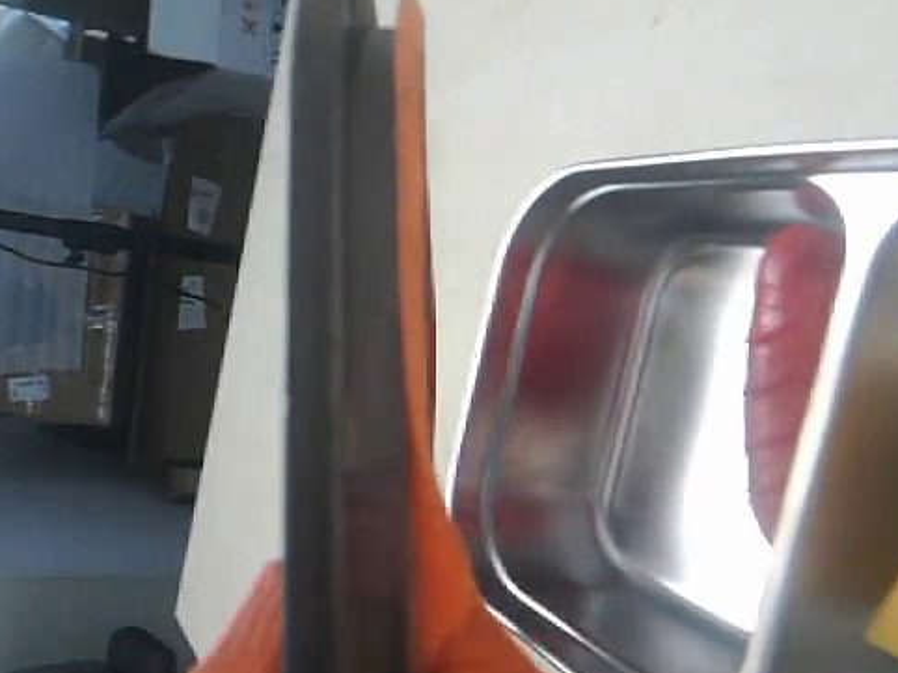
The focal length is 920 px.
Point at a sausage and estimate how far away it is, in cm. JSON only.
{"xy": [805, 254], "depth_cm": 25.1}
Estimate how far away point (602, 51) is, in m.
0.392
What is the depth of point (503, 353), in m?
0.333
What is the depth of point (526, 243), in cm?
32.0
